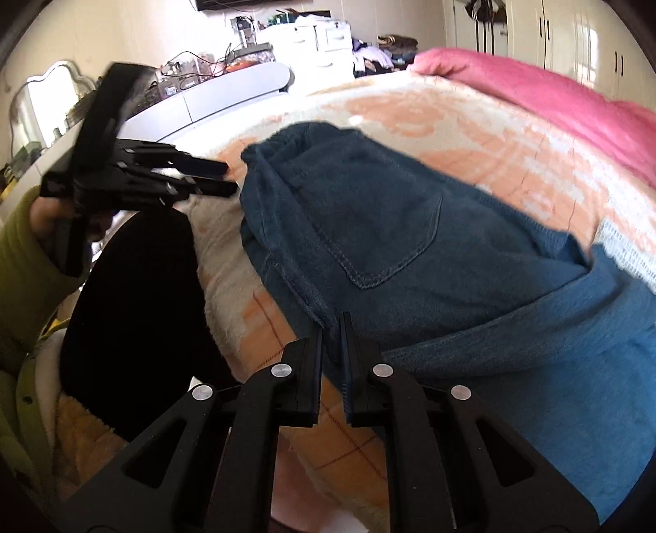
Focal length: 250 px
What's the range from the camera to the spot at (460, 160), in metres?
The depth is 0.259 metres.
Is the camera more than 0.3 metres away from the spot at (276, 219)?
no
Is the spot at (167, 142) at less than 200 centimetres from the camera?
yes
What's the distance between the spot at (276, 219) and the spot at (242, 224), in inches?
Around 2.5 inches, point to point.
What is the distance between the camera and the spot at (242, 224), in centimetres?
That's 21.7 centimetres.
